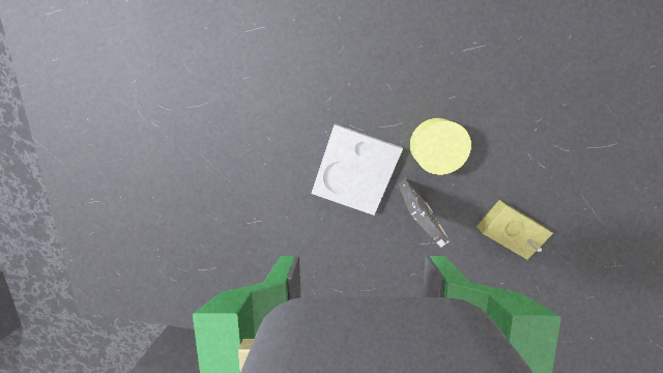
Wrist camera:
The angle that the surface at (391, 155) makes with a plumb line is 90 degrees.
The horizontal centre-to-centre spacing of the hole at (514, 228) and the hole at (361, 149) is 19 cm.
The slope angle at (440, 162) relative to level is 0 degrees.
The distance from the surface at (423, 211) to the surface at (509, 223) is 14 cm.
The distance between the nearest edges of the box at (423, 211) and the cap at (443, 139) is 2 cm.
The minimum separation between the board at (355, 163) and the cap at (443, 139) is 1 cm.
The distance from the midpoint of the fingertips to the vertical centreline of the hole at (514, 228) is 18 cm.
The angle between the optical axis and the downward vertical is 20 degrees.
